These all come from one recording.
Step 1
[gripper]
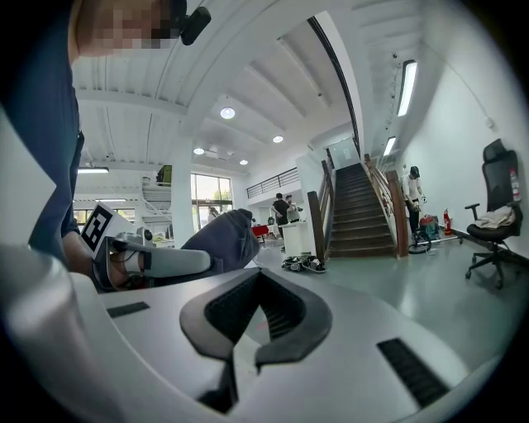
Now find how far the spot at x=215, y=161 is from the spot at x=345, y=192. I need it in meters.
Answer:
roughly 7.11 metres
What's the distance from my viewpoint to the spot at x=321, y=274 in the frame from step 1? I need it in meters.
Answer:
1.57 metres from the camera.
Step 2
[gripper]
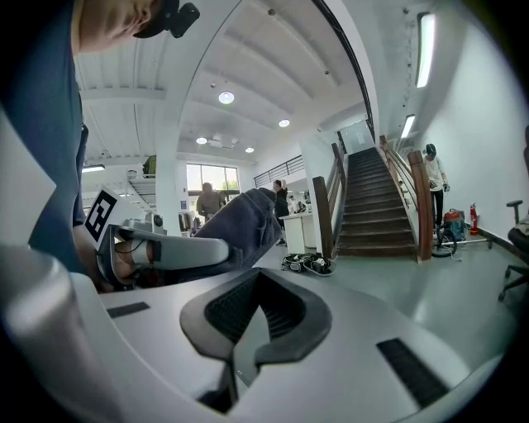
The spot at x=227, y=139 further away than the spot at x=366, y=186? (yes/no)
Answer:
Yes.
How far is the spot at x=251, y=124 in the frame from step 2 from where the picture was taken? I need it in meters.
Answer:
Somewhere near 5.79 metres.
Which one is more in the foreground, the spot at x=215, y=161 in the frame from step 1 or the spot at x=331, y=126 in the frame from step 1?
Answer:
The spot at x=331, y=126 in the frame from step 1 is closer to the camera.
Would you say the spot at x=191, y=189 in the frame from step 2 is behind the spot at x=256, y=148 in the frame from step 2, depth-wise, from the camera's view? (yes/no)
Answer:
No.
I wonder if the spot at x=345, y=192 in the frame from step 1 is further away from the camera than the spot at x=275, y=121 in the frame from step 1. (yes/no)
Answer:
No.
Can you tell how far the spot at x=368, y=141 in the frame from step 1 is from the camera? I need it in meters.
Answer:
Depth: 2.28 metres.
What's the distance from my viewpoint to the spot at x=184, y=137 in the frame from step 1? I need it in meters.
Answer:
Approximately 1.61 metres.
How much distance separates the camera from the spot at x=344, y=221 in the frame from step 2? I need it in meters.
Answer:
Maybe 2.14 metres.
